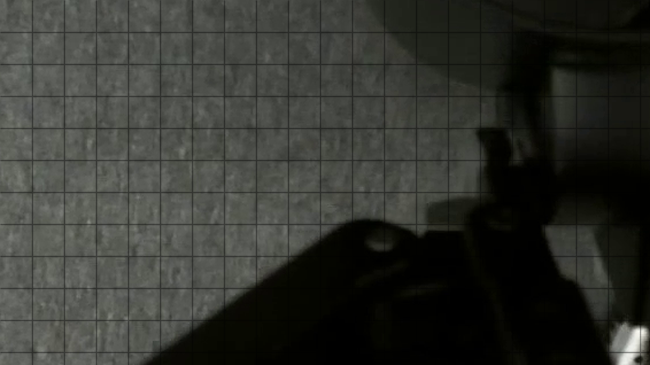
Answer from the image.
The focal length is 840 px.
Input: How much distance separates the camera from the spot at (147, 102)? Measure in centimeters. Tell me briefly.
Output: 24.3 cm.
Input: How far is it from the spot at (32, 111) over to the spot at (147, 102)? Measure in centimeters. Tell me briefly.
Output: The distance is about 3.2 cm.
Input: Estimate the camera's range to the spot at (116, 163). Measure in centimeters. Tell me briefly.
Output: Looks like 25.1 cm.
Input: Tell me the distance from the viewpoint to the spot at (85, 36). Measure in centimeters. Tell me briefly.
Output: Its depth is about 23.7 cm.
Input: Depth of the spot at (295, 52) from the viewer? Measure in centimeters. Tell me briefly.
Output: Around 23.5 cm.
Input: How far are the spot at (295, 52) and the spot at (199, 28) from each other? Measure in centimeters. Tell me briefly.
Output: I'd say 2.7 cm.
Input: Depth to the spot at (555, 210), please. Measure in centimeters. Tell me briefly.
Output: About 14.4 cm.
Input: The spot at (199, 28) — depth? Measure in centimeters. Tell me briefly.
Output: Around 23.4 cm.
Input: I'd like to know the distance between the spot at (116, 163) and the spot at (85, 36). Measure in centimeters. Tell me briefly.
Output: Around 3.8 cm, point to point.
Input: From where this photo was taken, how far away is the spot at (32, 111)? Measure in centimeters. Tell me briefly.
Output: The depth is 24.6 cm.
